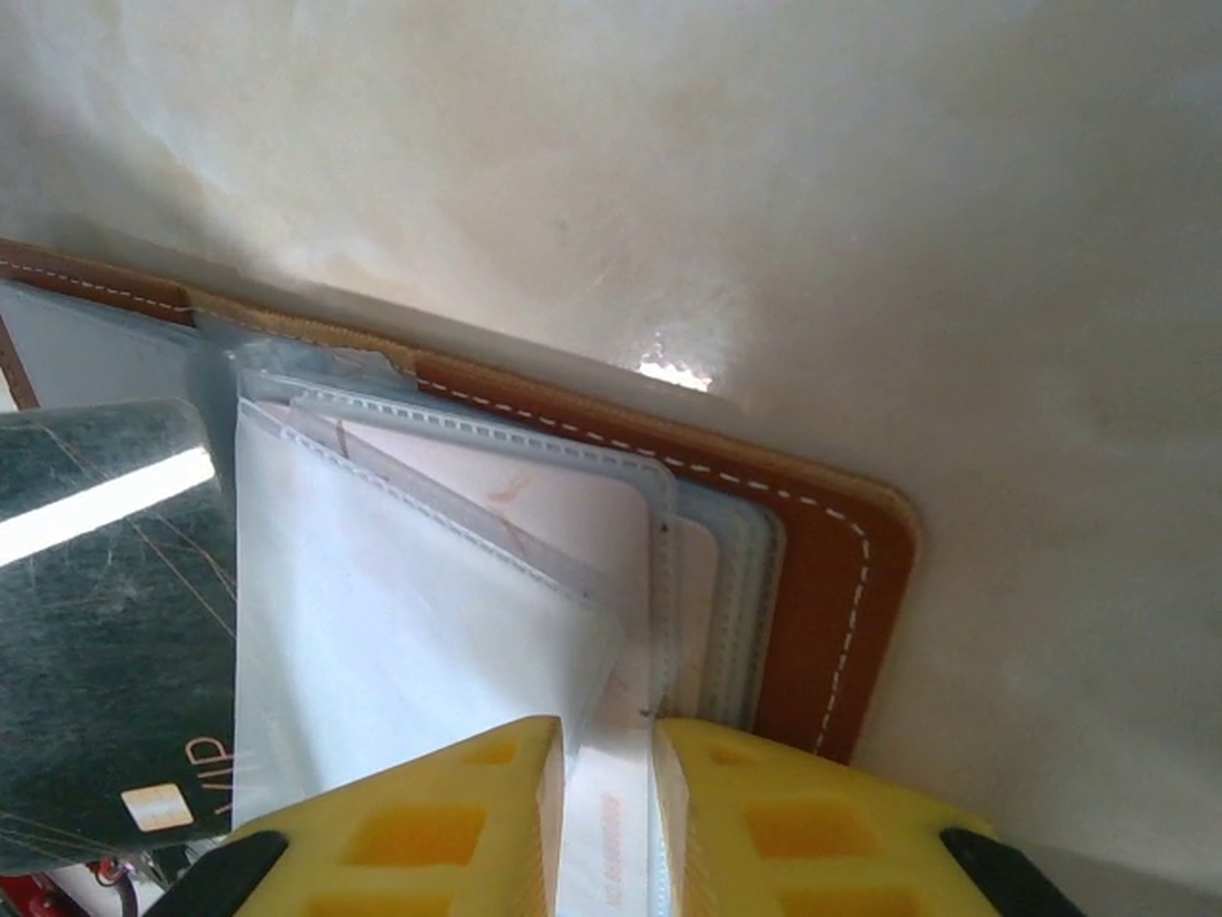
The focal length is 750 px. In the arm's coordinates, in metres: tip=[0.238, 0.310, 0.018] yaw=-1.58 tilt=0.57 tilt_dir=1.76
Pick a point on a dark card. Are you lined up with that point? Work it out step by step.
Dark card: pixel (96, 612)
Where the gripper would land: (616, 750)
Error right in the picture: about -0.070 m
Error up in the picture: about 0.006 m
Picture right, in the arm's axes = (cos(yaw), sin(yaw)) = (cos(-1.58), sin(-1.58)) = (-0.009, -1.000)
Picture up, in the arm's axes = (-sin(yaw), cos(yaw)) = (1.000, -0.009)
Move = error right * picture right + error up * picture up = -0.070 * (-0.009, -1.000) + 0.006 * (1.000, -0.009) = (0.007, 0.070) m
Goal = tip + move = (0.238, 0.310) + (0.007, 0.070) = (0.245, 0.380) m
Length of the move = sqrt(0.007^2 + 0.070^2) = 0.070 m
Lined up (within 0.02 m)? 0.070 >= 0.02, so no
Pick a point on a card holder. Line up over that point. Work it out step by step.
Card holder: pixel (821, 595)
Where the gripper would land: (616, 750)
Error right in the picture: about 0.020 m
Error up in the picture: about 0.030 m
Picture right, in the arm's axes = (cos(yaw), sin(yaw)) = (cos(-1.58), sin(-1.58)) = (-0.009, -1.000)
Picture up, in the arm's axes = (-sin(yaw), cos(yaw)) = (1.000, -0.009)
Move = error right * picture right + error up * picture up = 0.020 * (-0.009, -1.000) + 0.030 * (1.000, -0.009) = (0.030, -0.020) m
Goal = tip + move = (0.238, 0.310) + (0.030, -0.020) = (0.268, 0.290) m
Length of the move = sqrt(0.030^2 + (-0.020)^2) = 0.036 m
Lined up already (within 0.02 m)? 0.036 >= 0.02, so no
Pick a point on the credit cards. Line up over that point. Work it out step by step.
Credit cards: pixel (537, 526)
Where the gripper would land: (616, 750)
Error right in the picture: about -0.010 m
Error up in the picture: about 0.030 m
Picture right, in the arm's axes = (cos(yaw), sin(yaw)) = (cos(-1.58), sin(-1.58)) = (-0.009, -1.000)
Picture up, in the arm's axes = (-sin(yaw), cos(yaw)) = (1.000, -0.009)
Move = error right * picture right + error up * picture up = -0.010 * (-0.009, -1.000) + 0.030 * (1.000, -0.009) = (0.030, 0.010) m
Goal = tip + move = (0.238, 0.310) + (0.030, 0.010) = (0.268, 0.320) m
Length of the move = sqrt(0.030^2 + 0.010^2) = 0.032 m
Lined up already (within 0.02 m)? 0.032 >= 0.02, so no
